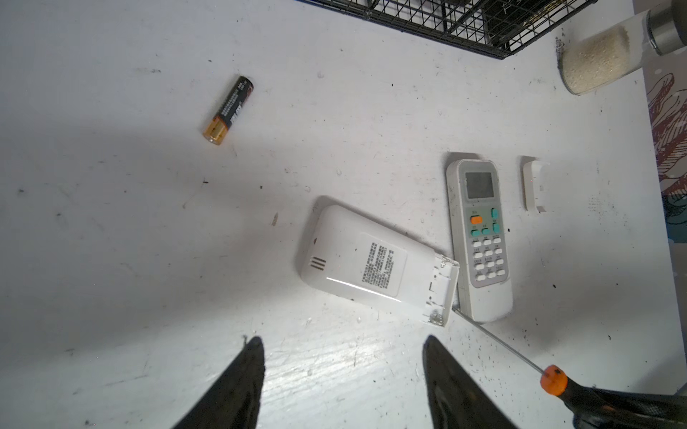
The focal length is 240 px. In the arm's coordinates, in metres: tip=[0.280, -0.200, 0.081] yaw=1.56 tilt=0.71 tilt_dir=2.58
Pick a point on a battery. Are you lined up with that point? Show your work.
Battery: at (225, 117)
Where the gripper would land if it went straight down: (294, 304)
Gap right in the picture ≈ -0.047 m
Gap up in the picture ≈ 0.107 m
Picture right, in the arm's axes = (cos(yaw), sin(yaw)) = (cos(1.56), sin(1.56)) = (0.011, 1.000)
Picture up, in the arm's axes = (-sin(yaw), cos(yaw)) = (-1.000, 0.011)
Move = gap right × picture right + gap up × picture up = -0.047 × (0.011, 1.000) + 0.107 × (-1.000, 0.011) = (-0.108, -0.046) m
Goal = tip + move = (0.280, -0.200) + (-0.108, -0.046) = (0.172, -0.246) m
Length of the move = √((-0.108)² + (-0.046)²) = 0.117 m
Lined up (within 0.02 m)? 0.117 ≥ 0.02, so no
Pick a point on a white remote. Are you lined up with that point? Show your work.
White remote: at (478, 227)
Where the gripper would land if it went straight down: (294, 304)
Gap right in the picture ≈ 0.157 m
Gap up in the picture ≈ 0.049 m
Picture right, in the arm's axes = (cos(yaw), sin(yaw)) = (cos(1.56), sin(1.56)) = (0.011, 1.000)
Picture up, in the arm's axes = (-sin(yaw), cos(yaw)) = (-1.000, 0.011)
Move = gap right × picture right + gap up × picture up = 0.157 × (0.011, 1.000) + 0.049 × (-1.000, 0.011) = (-0.047, 0.158) m
Goal = tip + move = (0.280, -0.200) + (-0.047, 0.158) = (0.233, -0.042) m
Length of the move = √((-0.047)² + 0.158²) = 0.165 m
Lined up (within 0.02 m)? 0.165 ≥ 0.02, so no
